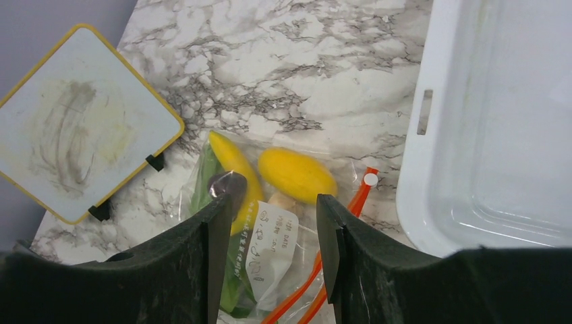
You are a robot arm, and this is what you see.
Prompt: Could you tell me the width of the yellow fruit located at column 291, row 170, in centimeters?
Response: 5.4

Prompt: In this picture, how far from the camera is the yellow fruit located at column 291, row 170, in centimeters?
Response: 35.8

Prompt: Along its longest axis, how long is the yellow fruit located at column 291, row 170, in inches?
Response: 4.4

